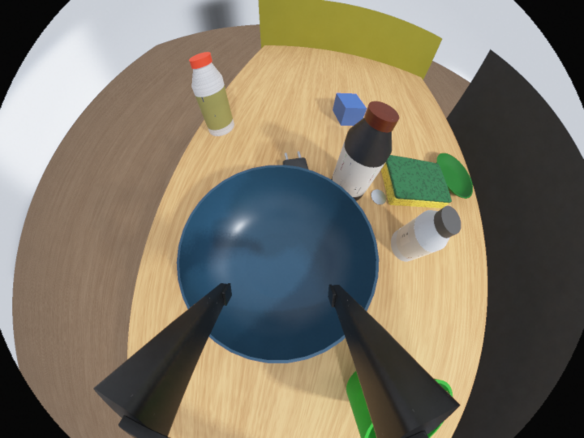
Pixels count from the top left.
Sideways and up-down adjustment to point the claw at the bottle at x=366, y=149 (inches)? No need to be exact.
3 right, then 4 up

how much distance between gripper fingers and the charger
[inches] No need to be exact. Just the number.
7

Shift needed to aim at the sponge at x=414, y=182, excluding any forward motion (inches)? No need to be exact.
7 right, then 3 up

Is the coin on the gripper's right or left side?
right

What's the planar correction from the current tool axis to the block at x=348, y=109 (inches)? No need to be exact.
4 right, then 8 up

